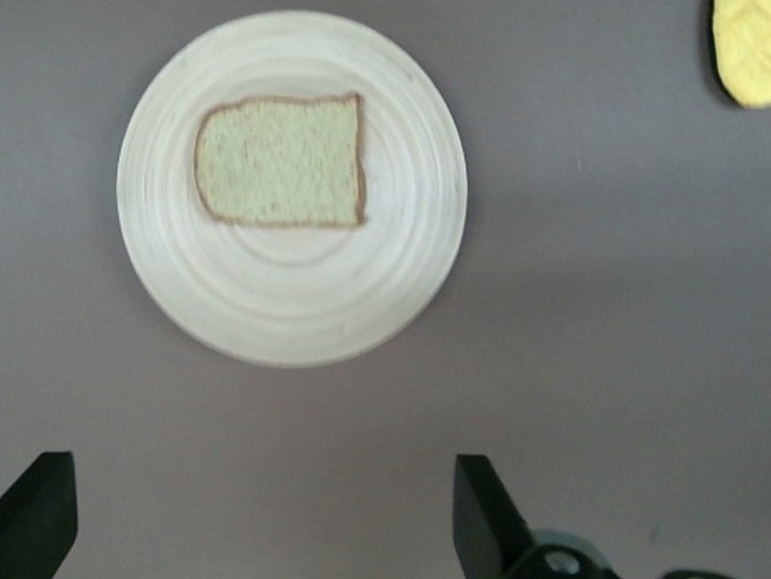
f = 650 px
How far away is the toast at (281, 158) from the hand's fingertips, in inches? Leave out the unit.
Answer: 16.5
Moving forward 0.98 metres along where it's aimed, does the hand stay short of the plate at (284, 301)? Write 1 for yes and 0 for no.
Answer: 0
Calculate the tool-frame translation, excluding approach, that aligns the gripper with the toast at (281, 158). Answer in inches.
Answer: 0.5 to the left and 4.2 up
